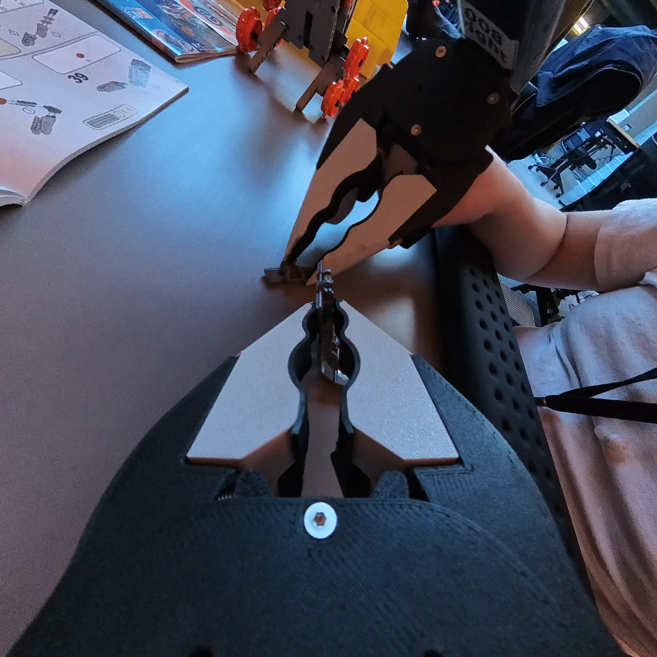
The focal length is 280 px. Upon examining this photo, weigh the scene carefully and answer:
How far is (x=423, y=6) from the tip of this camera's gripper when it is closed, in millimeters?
1142

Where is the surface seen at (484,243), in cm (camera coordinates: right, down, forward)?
(18.2, -9.9, 32.1)

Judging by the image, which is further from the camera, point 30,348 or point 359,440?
point 30,348

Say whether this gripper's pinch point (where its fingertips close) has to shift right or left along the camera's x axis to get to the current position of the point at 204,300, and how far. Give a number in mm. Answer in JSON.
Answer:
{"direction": "left", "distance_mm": 72}

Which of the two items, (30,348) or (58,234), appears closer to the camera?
(30,348)

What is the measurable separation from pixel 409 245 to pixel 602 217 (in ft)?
0.844

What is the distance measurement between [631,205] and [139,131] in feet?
1.500

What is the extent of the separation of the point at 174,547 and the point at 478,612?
0.160 feet

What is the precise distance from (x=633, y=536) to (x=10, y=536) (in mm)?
355

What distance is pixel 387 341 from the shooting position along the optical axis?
102 millimetres

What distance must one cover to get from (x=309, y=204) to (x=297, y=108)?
217 mm

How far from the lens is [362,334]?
0.350 ft

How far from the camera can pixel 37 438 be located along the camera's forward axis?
105 millimetres

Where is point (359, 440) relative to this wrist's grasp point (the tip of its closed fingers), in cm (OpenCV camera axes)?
(0.8, 4.2, -8.3)

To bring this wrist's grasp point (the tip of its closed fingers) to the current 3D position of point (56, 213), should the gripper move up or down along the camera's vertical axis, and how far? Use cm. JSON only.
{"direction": "up", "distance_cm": 4.7}

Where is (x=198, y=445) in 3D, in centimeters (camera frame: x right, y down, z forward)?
(-3.2, 2.9, 6.7)

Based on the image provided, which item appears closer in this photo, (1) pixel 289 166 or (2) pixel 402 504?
(2) pixel 402 504

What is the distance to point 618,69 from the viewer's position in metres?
0.786

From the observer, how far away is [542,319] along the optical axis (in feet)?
6.149

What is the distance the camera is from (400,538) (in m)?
0.048

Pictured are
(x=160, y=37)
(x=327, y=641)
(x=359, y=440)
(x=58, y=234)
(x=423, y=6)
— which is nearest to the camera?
(x=327, y=641)

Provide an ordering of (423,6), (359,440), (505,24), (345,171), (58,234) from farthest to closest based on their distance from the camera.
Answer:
(423,6)
(345,171)
(58,234)
(505,24)
(359,440)

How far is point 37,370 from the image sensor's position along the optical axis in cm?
11.4

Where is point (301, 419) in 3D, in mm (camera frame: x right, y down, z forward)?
(-7, 24, 74)

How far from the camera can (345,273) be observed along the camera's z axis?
0.753 feet

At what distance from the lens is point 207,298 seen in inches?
6.43

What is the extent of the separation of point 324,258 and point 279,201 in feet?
0.282
